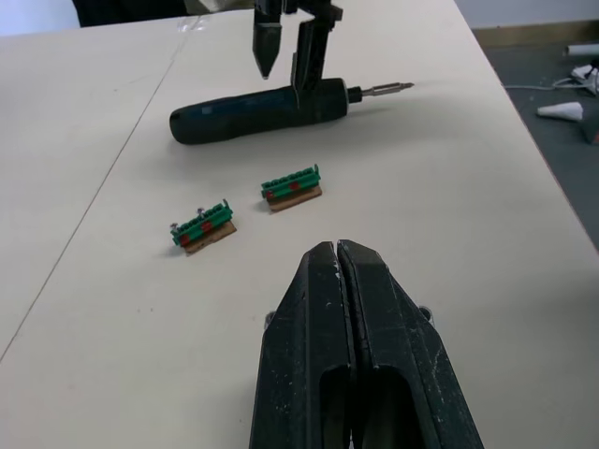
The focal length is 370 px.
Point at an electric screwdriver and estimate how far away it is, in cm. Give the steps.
Pixel: (223, 119)
Edges: (171, 129), (412, 84)
Span in pixels = sqrt((412 - 171)**2 + (129 - 84)**2) = 245 px
Physical span ~ 23.1 cm
Distance = focal length * physical span / span in pixels = 370 * 23.1 / 245 = 34.9 cm
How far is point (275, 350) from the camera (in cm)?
6.1
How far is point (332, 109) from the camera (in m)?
0.324
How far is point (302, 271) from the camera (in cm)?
7.6
